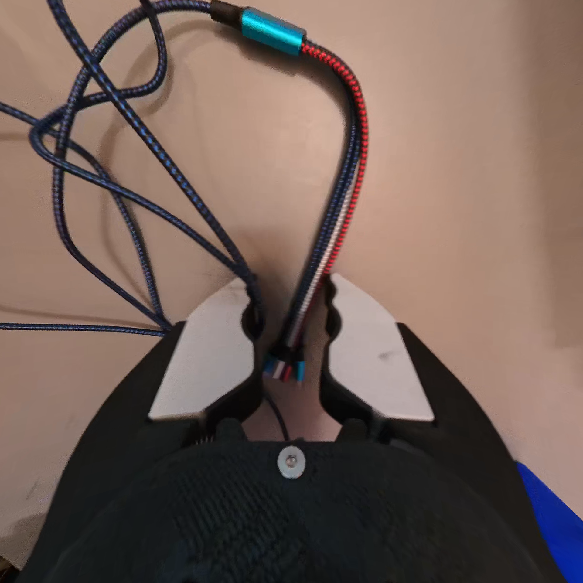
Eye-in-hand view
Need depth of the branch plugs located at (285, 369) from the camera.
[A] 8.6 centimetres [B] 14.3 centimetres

B

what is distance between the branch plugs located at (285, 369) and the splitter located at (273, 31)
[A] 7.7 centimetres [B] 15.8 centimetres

B

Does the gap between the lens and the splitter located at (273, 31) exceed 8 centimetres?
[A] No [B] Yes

B

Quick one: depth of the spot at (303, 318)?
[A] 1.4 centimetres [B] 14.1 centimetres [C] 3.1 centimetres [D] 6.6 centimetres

B

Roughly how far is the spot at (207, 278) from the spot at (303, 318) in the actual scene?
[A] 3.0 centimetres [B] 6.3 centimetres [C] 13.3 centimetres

B

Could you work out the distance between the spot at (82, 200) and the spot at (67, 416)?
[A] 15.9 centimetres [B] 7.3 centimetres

A

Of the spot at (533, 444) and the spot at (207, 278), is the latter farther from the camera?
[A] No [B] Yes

A

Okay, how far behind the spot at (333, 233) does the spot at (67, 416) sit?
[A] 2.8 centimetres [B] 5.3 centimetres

B

